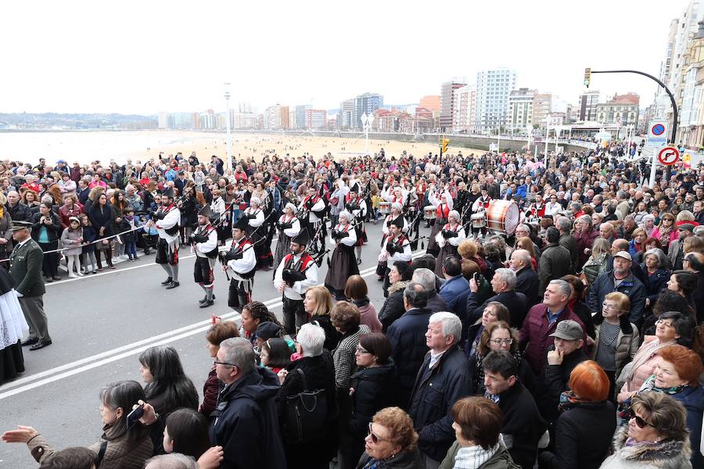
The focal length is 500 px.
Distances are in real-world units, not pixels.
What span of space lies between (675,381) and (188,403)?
10.9 ft

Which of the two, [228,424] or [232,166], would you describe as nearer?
[228,424]

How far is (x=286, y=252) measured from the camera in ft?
35.0

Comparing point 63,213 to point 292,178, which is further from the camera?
point 292,178

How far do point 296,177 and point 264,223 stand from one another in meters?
7.10

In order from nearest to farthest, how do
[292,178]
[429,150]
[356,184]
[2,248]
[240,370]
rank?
[240,370] < [2,248] < [356,184] < [292,178] < [429,150]

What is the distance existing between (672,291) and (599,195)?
8.38 metres

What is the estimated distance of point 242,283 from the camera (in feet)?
25.4

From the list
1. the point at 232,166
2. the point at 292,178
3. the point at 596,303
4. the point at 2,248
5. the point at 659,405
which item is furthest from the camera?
the point at 232,166

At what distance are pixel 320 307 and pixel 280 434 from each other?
64.9 inches

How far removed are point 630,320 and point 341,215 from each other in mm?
4747

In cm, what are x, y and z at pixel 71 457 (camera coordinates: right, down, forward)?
(-138, 110, 247)

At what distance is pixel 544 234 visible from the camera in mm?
8375

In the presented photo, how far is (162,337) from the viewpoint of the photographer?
24.8ft

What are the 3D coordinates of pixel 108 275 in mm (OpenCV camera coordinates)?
(-5252, 885, 10773)

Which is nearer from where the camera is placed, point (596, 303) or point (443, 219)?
point (596, 303)

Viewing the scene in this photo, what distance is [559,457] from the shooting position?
10.2 feet

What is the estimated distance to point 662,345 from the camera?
389 centimetres

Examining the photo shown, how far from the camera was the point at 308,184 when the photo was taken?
1412cm

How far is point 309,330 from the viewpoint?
3.64 m

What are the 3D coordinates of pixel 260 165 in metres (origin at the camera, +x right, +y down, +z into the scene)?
(-3.91, -2.97, 21.45)

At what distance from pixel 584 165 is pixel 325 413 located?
33061 millimetres

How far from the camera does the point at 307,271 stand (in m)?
6.84
